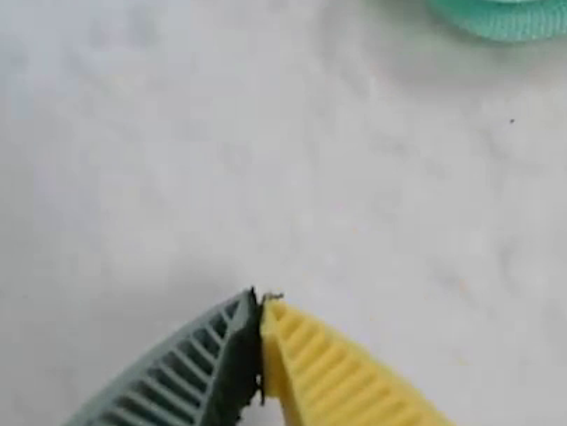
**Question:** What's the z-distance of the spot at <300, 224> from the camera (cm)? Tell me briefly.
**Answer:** In this image, the depth of the spot at <300, 224> is roughly 17.2 centimeters.

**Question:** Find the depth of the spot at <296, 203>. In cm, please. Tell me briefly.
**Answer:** Measured from the camera, the spot at <296, 203> is 17.2 centimeters away.

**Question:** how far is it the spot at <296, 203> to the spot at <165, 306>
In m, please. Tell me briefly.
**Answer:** From the spot at <296, 203> to the spot at <165, 306> it is 0.045 meters.

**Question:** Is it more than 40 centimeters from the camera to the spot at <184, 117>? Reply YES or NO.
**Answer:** NO

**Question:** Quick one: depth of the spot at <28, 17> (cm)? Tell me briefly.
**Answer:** Looking through the camera, the spot at <28, 17> is about 19.4 centimeters away.

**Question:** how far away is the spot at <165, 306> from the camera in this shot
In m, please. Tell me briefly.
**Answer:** From where the picture was taken, the spot at <165, 306> is about 0.174 meters away.

